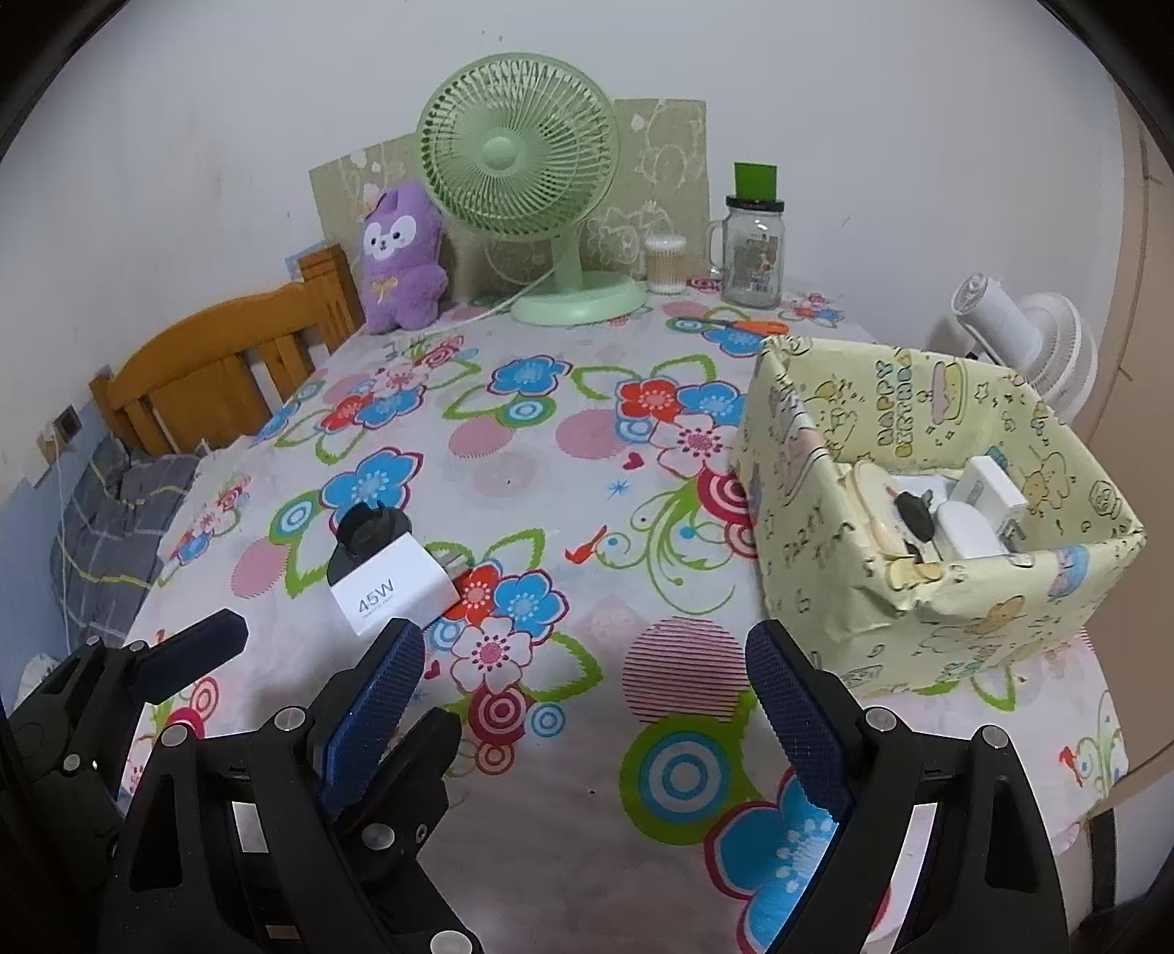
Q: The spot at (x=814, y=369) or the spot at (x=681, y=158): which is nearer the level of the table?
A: spot at (x=814, y=369)
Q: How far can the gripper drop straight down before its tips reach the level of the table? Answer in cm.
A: 7.6
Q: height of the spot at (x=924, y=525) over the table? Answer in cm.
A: 2.8
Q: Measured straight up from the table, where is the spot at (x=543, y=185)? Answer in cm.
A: 16.9
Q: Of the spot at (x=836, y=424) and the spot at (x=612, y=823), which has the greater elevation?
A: spot at (x=836, y=424)
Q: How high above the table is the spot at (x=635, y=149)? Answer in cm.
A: 20.3
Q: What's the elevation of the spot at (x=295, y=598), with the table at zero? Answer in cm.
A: 0.0
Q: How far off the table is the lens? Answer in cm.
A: 19.1
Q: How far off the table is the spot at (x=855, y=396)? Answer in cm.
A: 7.0
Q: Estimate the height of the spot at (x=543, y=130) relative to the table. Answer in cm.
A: 22.7
